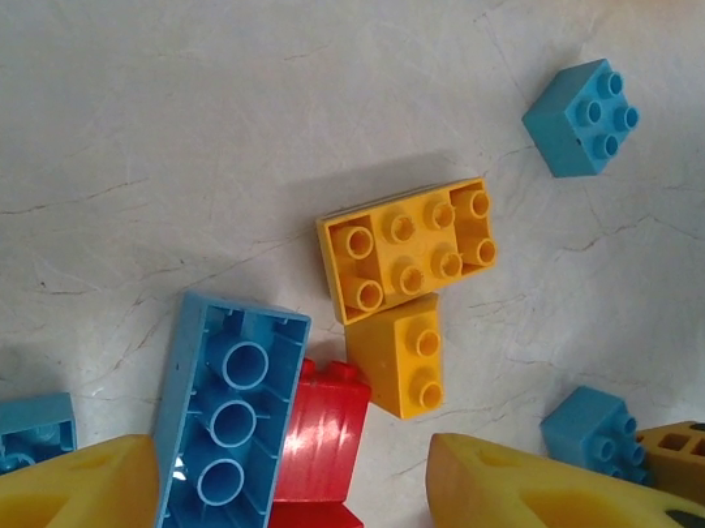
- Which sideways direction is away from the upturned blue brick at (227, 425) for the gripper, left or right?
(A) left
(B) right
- B
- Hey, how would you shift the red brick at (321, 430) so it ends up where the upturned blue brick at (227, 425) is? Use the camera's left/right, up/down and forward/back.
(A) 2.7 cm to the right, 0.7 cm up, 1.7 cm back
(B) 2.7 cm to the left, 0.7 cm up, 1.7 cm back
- B
